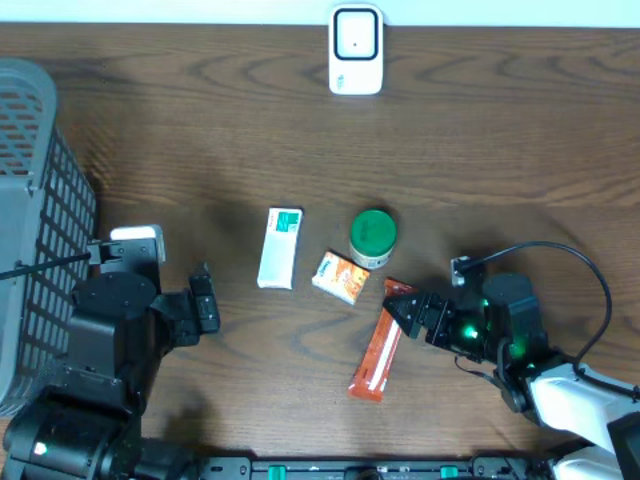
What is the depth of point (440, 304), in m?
0.80
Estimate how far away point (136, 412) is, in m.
0.48
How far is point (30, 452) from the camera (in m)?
0.44
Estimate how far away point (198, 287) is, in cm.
61.2
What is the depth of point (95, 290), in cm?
47.7
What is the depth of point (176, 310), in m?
0.59
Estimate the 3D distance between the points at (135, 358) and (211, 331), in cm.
14.7
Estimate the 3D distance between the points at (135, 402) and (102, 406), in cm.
3.3
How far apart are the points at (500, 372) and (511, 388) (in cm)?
3.0
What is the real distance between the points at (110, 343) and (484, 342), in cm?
48.3
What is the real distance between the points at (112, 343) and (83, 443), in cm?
7.4
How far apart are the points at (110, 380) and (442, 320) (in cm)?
45.1
